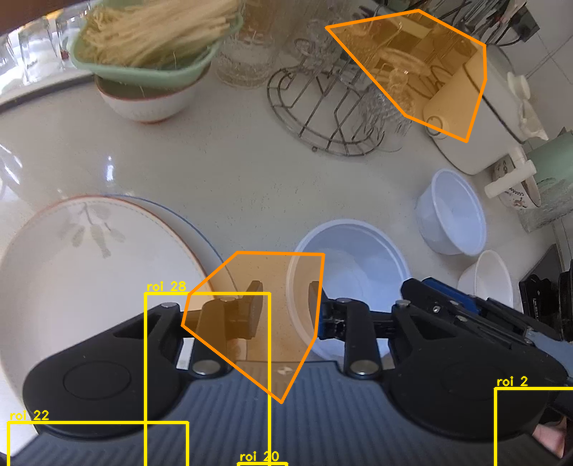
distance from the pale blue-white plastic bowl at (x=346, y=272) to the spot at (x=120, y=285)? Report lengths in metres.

0.186 m.

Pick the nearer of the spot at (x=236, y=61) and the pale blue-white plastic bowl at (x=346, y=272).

The pale blue-white plastic bowl at (x=346, y=272).

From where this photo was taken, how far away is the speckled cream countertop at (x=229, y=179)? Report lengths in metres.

0.253 m.

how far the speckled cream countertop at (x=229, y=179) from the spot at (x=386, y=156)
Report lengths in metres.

0.216 m.

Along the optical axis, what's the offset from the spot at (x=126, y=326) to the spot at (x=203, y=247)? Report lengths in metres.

0.112 m.

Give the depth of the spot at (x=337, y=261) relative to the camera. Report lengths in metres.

0.226 m.

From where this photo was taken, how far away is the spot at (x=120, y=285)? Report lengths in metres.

0.174 m.

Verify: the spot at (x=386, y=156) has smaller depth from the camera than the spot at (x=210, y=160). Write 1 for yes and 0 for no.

0

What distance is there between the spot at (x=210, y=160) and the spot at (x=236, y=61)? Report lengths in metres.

0.129 m.

